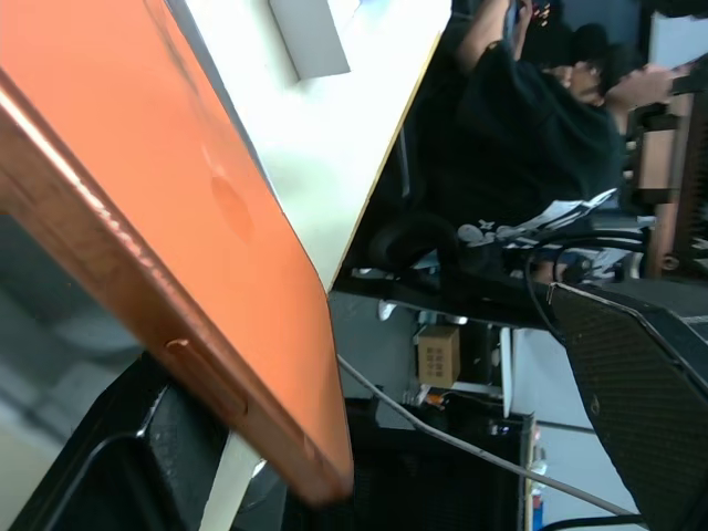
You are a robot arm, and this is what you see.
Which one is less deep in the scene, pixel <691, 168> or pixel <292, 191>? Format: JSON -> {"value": "pixel <691, 168>"}
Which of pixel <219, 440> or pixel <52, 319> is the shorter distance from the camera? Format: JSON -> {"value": "pixel <219, 440>"}
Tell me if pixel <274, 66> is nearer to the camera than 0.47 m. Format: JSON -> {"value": true}
